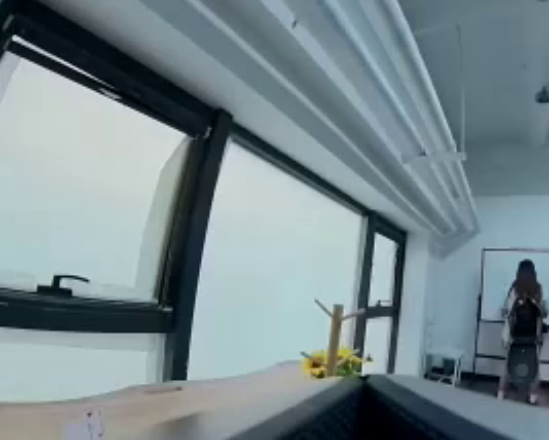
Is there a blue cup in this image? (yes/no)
no
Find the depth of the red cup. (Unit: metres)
not found
